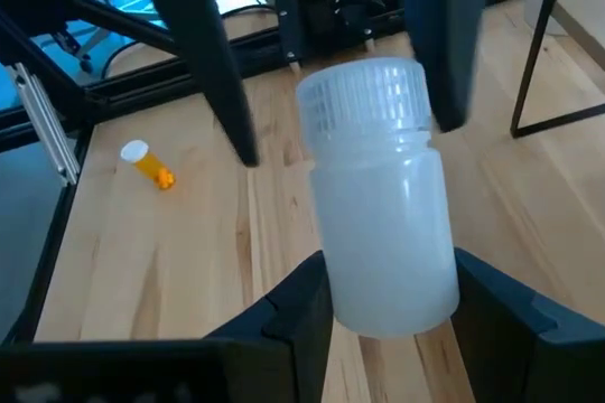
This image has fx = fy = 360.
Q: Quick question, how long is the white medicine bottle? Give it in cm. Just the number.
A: 6.5
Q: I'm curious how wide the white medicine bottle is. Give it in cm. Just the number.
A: 3.3
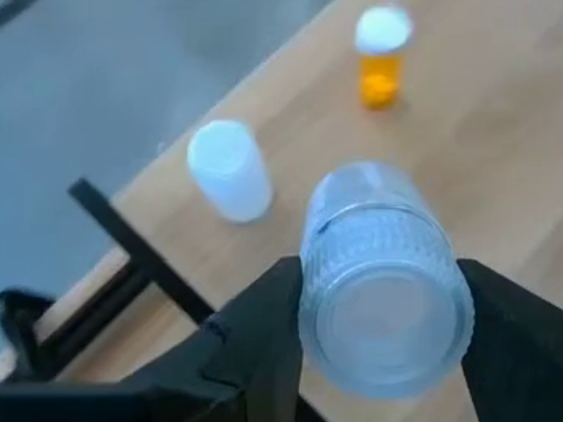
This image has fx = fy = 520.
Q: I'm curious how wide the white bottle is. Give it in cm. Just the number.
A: 3.3
